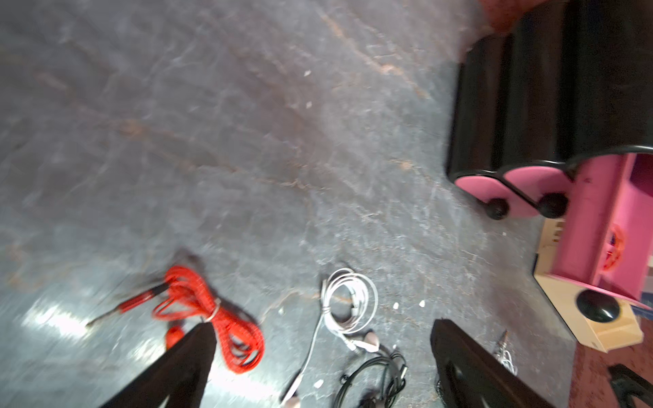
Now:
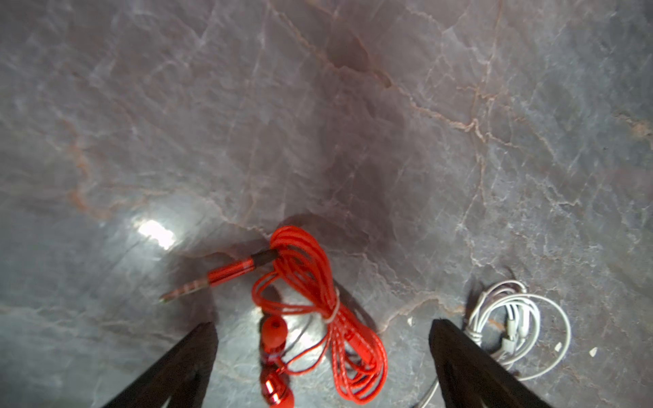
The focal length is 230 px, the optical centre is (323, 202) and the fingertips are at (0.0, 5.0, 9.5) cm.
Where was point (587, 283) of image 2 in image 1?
[402, 259]
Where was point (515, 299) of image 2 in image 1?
[345, 279]
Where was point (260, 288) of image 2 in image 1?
[160, 310]
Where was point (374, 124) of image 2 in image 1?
[229, 193]
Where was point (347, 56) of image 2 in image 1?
[203, 160]
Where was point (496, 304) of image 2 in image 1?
[334, 286]
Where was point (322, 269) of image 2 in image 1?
[203, 289]
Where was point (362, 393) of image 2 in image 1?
[246, 365]
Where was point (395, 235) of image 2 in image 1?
[257, 256]
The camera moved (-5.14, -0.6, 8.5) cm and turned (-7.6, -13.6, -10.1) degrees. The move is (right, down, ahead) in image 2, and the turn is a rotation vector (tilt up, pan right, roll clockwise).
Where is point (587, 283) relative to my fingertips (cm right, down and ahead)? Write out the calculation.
In image 1: (402, 259)
Lens distortion: small
Without the rotation = (402, 259) rotated by (7.6, 13.6, 10.1) degrees = (456, 251)
Parallax in x = 456 - 587 = -131 px
Pixels from centre = 456 - 323 = 133 px
Depth = (focal length × move right - pixels from centre × move ahead) / parallax = (230 × (-5.14) - 133 × 8.5) / (-131) = (-1182.2 - 1130.5) / (-131) = -2312.7 / (-131) = 17.7 cm
Right of the camera ≈ 20.4 cm
Down from the camera ≈ 5.8 cm
From the fingertips = (right, down, depth) - fingertips = (20.4, 5.8, 17.7) - (0.0, 5.0, 9.5) = (20.4, 0.8, 8.2) cm
Would the fingertips close on that exact spot? no
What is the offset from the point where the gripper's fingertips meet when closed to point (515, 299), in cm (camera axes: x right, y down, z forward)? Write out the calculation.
In image 1: (345, 279)
Lens distortion: small
Without the rotation = (345, 279) rotated by (7.6, 13.6, 10.1) degrees = (389, 256)
Parallax in x = 389 - 515 = -126 px
Pixels from centre = 389 - 323 = 66 px
Depth = (focal length × move right - pixels from centre × move ahead) / parallax = (230 × (-5.14) - 66 × 8.5) / (-126) = (-1182.2 - 561) / (-126) = -1743.2 / (-126) = 13.8 cm
Right of the camera ≈ 11.5 cm
Down from the camera ≈ 5.5 cm
From the fingertips = (right, down, depth) - fingertips = (11.5, 5.5, 13.8) - (0.0, 5.0, 9.5) = (11.5, 0.5, 4.3) cm
Would the fingertips close on that exact spot? no
